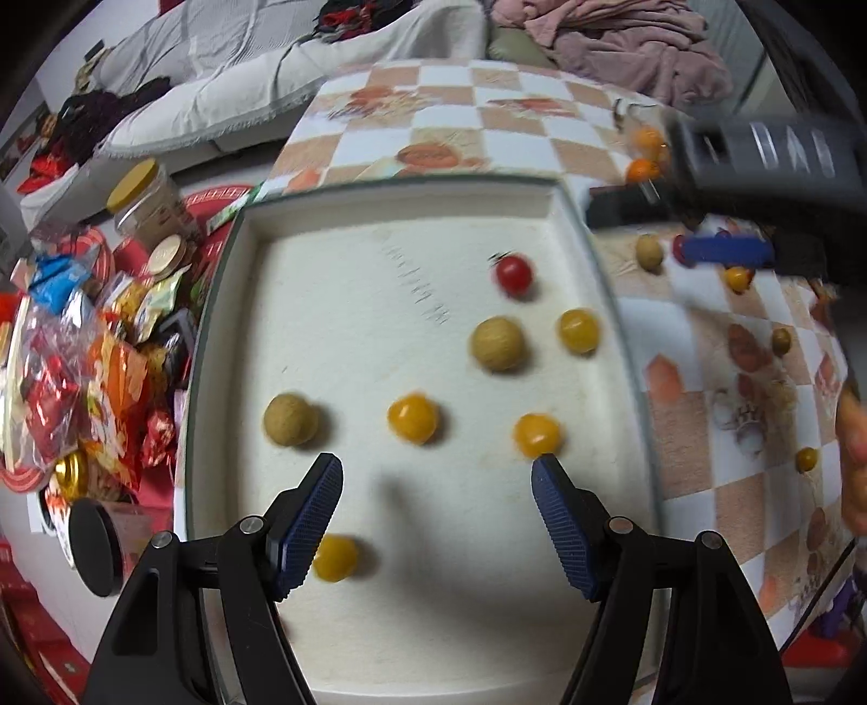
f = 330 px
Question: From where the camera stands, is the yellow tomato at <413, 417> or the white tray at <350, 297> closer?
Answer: The yellow tomato

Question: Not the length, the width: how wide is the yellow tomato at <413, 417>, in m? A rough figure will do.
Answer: Roughly 0.02 metres

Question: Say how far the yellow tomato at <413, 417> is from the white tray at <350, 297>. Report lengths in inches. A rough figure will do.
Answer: Roughly 3 inches

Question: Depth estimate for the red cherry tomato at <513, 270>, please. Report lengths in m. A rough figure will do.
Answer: Roughly 0.17 metres

